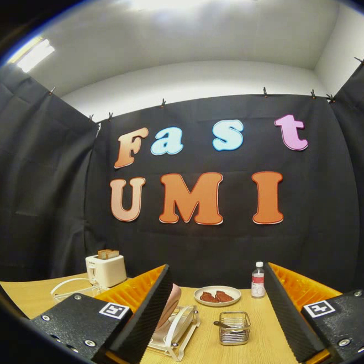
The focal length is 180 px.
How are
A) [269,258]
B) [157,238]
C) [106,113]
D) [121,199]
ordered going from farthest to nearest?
[106,113] > [121,199] > [157,238] > [269,258]

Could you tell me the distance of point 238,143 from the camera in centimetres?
97.8

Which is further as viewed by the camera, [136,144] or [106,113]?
[106,113]

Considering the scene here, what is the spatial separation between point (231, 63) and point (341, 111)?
1387 mm

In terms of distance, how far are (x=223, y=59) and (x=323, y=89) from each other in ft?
3.917

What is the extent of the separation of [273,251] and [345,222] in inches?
16.81

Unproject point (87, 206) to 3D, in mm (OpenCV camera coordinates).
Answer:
(-696, 190, 1180)

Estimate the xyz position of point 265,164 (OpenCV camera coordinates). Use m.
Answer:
(0.437, -0.109, 0.876)

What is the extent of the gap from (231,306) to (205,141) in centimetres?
97.3

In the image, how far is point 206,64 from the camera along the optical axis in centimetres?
163.8

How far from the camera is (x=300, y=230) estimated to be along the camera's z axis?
2.312 feet

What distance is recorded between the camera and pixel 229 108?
1.100 m

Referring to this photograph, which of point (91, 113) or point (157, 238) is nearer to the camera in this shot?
point (157, 238)

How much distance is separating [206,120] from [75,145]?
1.025 metres

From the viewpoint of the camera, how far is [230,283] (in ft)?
2.394

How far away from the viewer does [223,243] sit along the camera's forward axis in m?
0.814

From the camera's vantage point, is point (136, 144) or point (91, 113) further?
point (91, 113)

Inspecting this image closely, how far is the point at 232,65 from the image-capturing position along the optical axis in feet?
5.072

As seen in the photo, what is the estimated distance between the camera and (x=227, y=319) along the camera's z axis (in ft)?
1.042

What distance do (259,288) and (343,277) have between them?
0.511 metres

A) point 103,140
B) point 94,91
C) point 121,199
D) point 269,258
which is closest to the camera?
point 269,258

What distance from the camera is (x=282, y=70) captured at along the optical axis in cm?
137.7

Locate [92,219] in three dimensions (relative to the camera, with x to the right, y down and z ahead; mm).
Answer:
(-650, 290, 1146)
